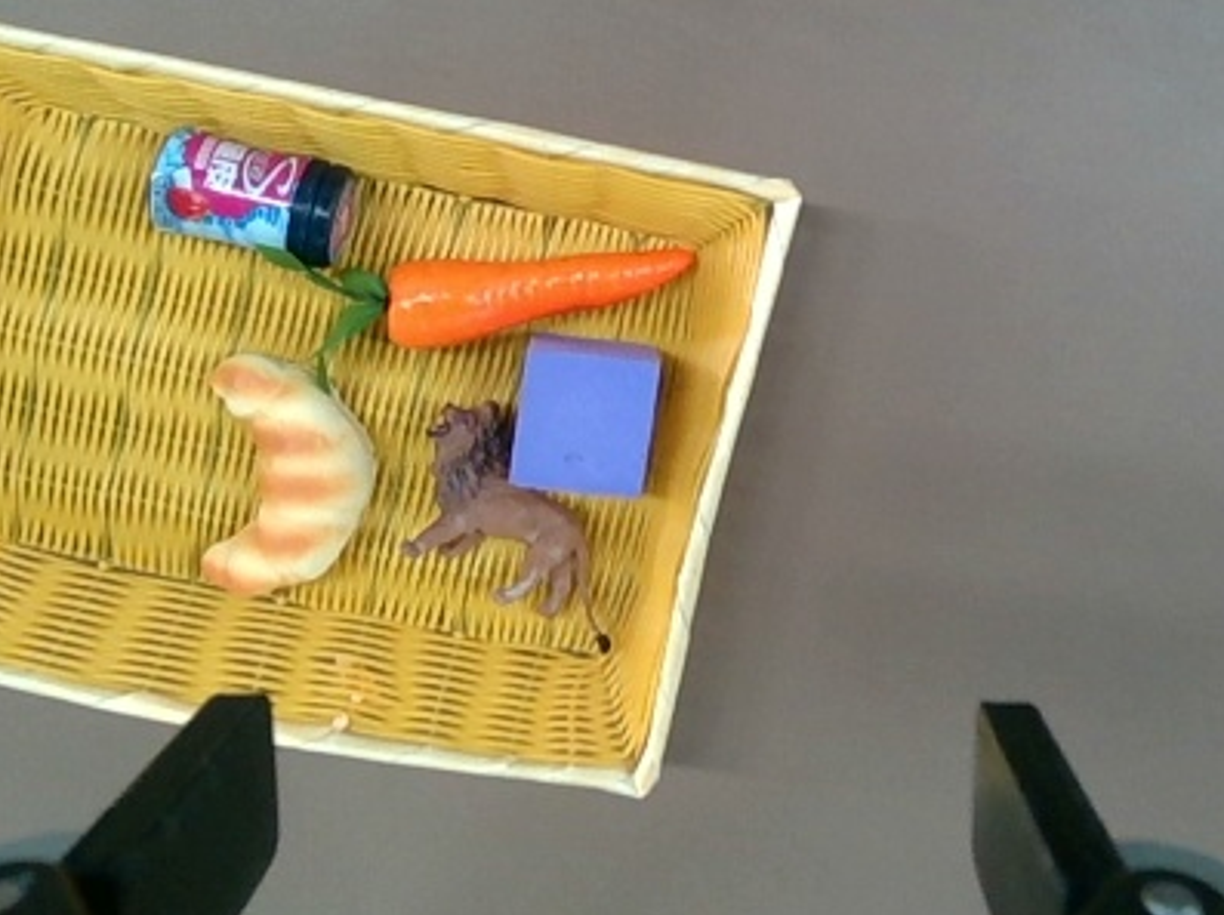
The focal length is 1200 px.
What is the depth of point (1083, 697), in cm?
60.9
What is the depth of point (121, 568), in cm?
58.3
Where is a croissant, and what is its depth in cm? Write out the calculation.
Pixel: (316, 451)
Edge pixels: (285, 583), (296, 367)
Size in pixels = √((296 − 285)² + (583 − 367)²) = 216 px
Physical size ≈ 10.0 cm
Distance from the camera = focal length × physical size ÷ size in pixels = 1200 × 10.0 ÷ 216 = 55.6 cm
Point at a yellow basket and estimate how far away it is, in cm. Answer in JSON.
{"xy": [35, 451], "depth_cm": 57.4}
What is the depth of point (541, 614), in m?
0.58
